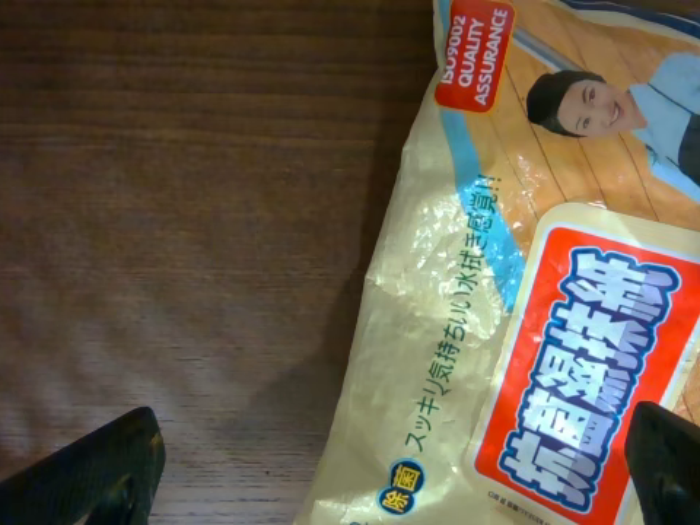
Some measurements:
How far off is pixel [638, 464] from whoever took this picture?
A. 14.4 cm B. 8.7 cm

B. 8.7 cm

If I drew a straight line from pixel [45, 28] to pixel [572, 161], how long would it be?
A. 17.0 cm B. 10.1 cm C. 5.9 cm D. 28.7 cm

A. 17.0 cm

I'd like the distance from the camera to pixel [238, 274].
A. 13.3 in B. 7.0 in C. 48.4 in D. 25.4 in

B. 7.0 in

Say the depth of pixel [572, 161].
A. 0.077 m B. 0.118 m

B. 0.118 m

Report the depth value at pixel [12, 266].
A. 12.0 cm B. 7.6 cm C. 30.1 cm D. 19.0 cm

D. 19.0 cm

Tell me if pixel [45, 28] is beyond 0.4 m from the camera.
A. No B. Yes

A. No

